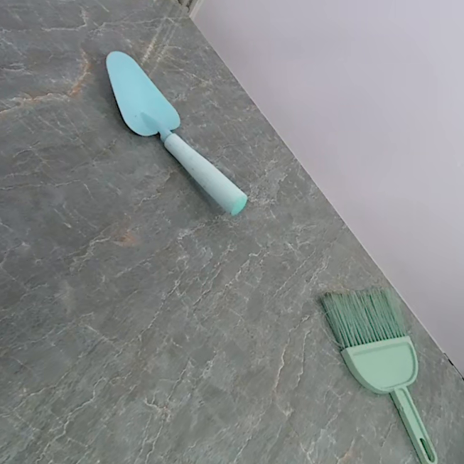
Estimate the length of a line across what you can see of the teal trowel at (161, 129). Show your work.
Physical size ≈ 19.4 cm
Opposite edges: (106, 63), (233, 215)
Apparent size = √((233 - 106)² + (215 - 63)²) = 198 px
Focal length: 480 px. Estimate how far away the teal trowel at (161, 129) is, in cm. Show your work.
Depth = focal length × physical size / apparent size = 480 × 19.4 / 198 = 47.0 cm
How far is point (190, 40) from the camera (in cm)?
65.4
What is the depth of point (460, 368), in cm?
69.7
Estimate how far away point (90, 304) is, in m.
0.361
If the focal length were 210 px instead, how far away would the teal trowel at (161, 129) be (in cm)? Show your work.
Depth = focal length × physical size / apparent size = 210 × 19.4 / 198 = 20.6 cm
